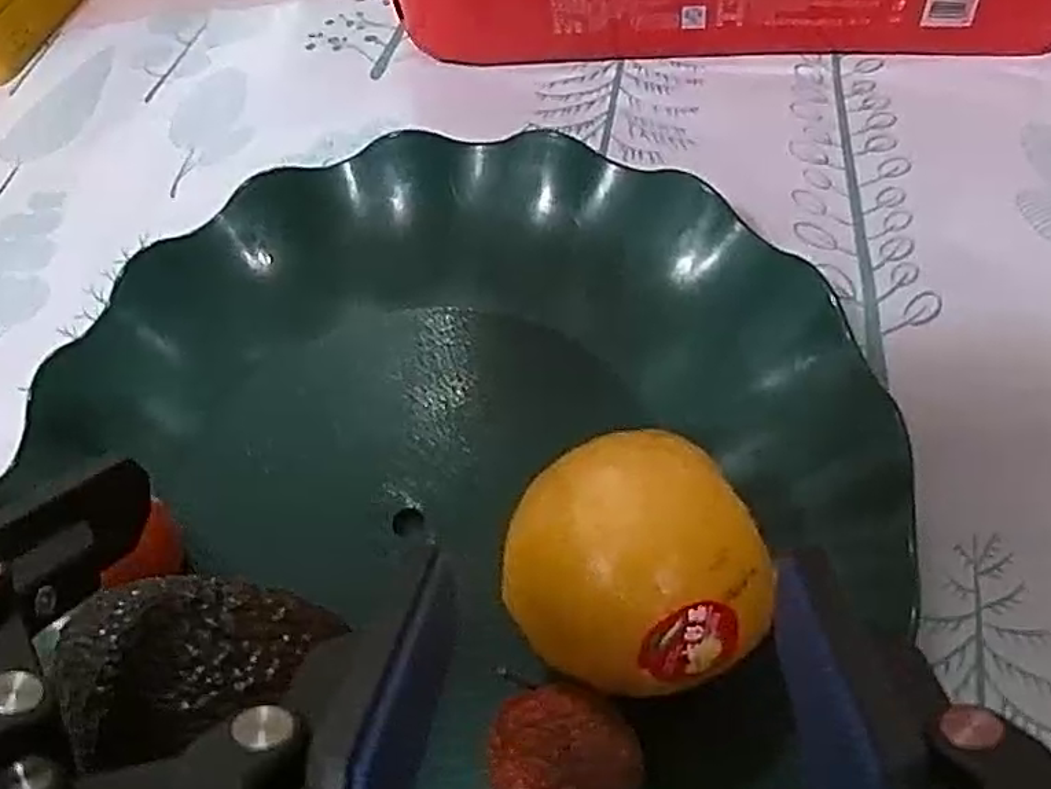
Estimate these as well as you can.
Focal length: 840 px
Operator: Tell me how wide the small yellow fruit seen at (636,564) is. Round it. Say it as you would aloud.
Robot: five centimetres
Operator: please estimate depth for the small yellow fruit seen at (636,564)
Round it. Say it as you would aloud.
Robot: fifteen centimetres
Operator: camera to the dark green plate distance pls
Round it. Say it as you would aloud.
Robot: twenty-four centimetres
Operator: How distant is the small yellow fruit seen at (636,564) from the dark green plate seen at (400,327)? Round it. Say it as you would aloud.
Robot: twelve centimetres
